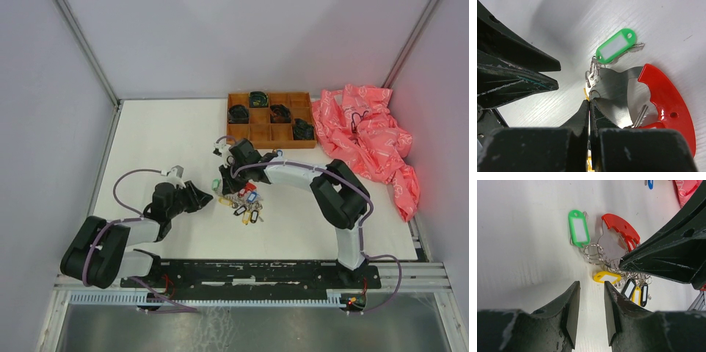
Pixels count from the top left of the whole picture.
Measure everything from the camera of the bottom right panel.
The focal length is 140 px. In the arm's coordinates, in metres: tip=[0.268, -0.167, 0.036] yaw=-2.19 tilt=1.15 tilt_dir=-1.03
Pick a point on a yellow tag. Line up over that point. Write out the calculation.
Yellow tag: pixel (607, 276)
Spot straight below the gripper: (575, 283)
Error right in the image ≈ 0.044 m
Error up in the image ≈ 0.009 m
Image right, in the arm's axes = (cos(yaw), sin(yaw)) = (cos(-2.19), sin(-2.19)) = (-0.580, -0.814)
Image up, in the arm's axes = (-sin(yaw), cos(yaw)) = (0.814, -0.580)
Move = error right × image right + error up × image up = 0.044 × (-0.580, -0.814) + 0.009 × (0.814, -0.580) = (-0.018, -0.041) m
New position = tip + move = (0.268, -0.167) + (-0.018, -0.041) = (0.250, -0.208) m
Length of the move = √((-0.018)² + (-0.041)²) = 0.045 m
Lined up before moving (within 0.02 m)? 0.045 ≥ 0.02, so no
